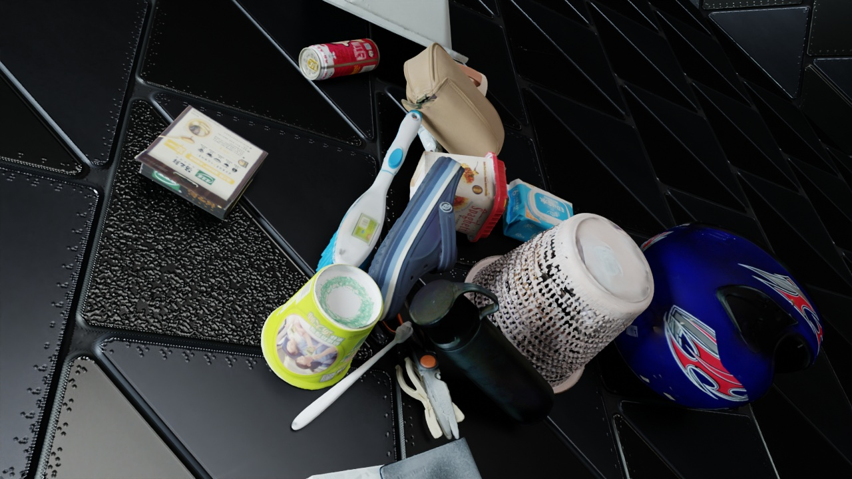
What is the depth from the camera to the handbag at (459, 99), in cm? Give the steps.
Opposite edges: (407, 60), (498, 154)
Actual size across the line of sight ≈ 21.0 cm
Size in the image = √((498 − 407)² + (154 − 60)²) = 131 px
Focal length ≈ 610 px
Distance = focal length × actual size / size in the image = 610 × 21.0 / 131 = 97.8 cm
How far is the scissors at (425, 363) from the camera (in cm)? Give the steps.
Opposite edges: (417, 292), (457, 439)
Actual size across the line of sight ≈ 18.0 cm
Size in the image = √((457 − 417)² + (439 − 292)²) = 152 px
Distance = focal length × actual size / size in the image = 610 × 18.0 / 152 = 72.2 cm
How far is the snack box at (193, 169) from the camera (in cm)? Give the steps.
Opposite edges: (158, 135), (244, 189)
Actual size across the line of sight ≈ 12.4 cm
Size in the image = √((244 − 158)² + (189 − 135)²) = 102 px
Distance = focal length × actual size / size in the image = 610 × 12.4 / 102 = 74.2 cm
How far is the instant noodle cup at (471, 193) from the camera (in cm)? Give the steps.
Opposite edges: (409, 196), (507, 196)
Actual size across the line of sight ≈ 14.7 cm
Size in the image = 507 − 409 = 98 px
Distance = focal length × actual size / size in the image = 610 × 14.7 / 98 = 91.5 cm
